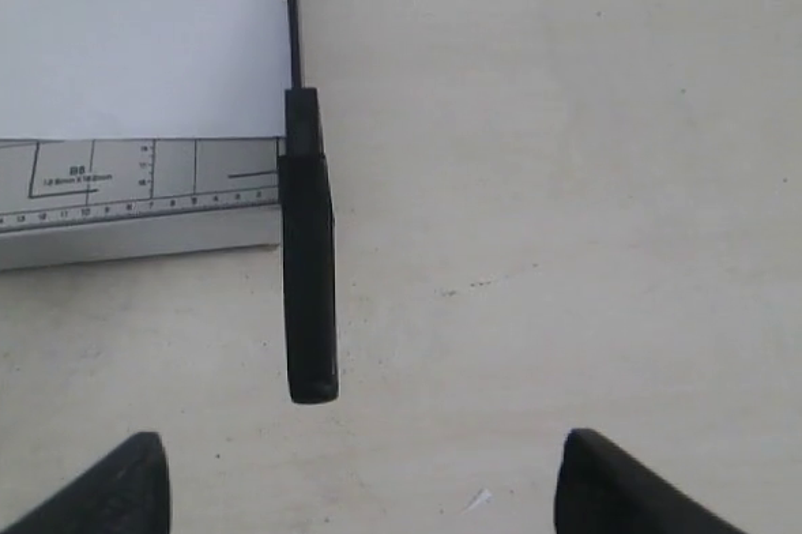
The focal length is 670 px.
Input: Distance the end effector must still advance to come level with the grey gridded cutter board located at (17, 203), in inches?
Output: About 8.4 inches
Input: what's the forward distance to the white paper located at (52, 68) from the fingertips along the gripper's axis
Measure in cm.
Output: About 27.4 centimetres
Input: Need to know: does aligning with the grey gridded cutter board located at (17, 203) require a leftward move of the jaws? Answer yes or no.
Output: Yes
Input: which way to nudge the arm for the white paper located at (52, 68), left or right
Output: Left
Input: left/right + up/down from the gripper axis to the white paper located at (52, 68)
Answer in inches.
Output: 6.3 inches left, 2.4 inches up
